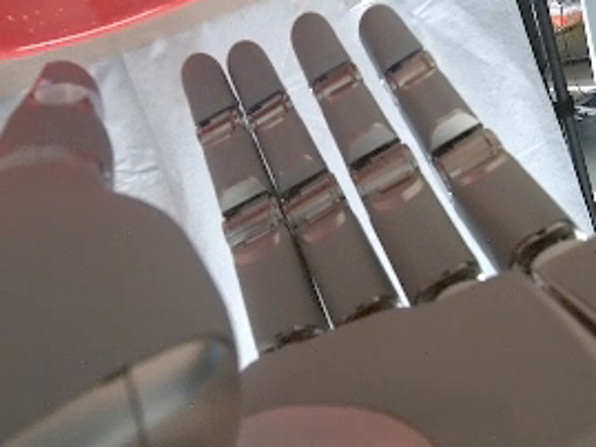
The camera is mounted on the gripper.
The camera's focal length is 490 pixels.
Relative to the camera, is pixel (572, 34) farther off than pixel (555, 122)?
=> yes
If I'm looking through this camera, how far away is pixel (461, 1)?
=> 0.673 m
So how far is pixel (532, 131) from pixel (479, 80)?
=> 0.118 m
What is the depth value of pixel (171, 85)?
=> 0.638 m
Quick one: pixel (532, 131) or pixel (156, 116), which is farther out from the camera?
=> pixel (532, 131)
